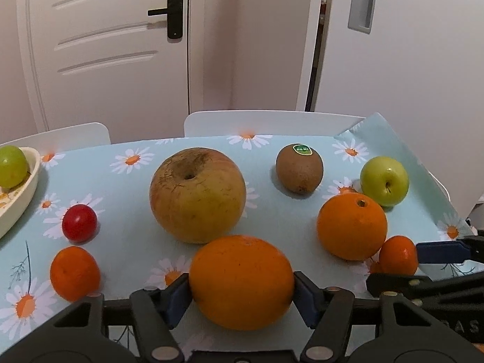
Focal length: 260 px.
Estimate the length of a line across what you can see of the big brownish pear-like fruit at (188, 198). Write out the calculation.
True span ≈ 6.8 cm
Edge pixels: (154, 216), (241, 173)
Span in pixels = √((241 - 154)² + (216 - 173)²) = 97 px
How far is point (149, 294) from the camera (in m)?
0.104
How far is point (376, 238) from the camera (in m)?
0.175
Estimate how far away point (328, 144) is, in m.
0.340
